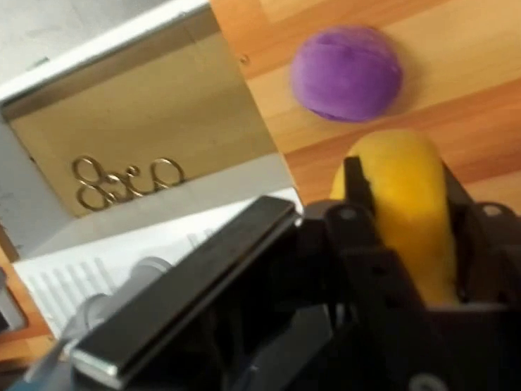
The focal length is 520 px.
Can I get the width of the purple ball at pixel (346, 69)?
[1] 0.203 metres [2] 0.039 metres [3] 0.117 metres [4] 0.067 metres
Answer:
4
